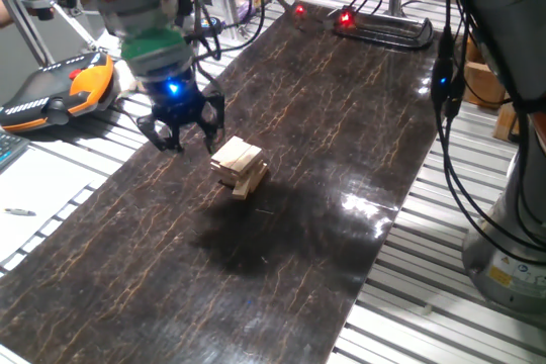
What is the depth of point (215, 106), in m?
0.749
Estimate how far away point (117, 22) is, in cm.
59.0
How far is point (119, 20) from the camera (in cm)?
58.6
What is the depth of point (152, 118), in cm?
72.4
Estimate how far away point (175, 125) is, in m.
0.734
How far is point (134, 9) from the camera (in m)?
0.577
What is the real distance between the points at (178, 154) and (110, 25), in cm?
23.8
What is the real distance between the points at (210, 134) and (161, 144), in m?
0.080
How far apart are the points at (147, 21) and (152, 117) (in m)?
0.172
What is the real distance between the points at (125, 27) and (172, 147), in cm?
21.7
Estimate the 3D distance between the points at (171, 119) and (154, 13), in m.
0.177
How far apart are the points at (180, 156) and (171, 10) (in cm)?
25.3
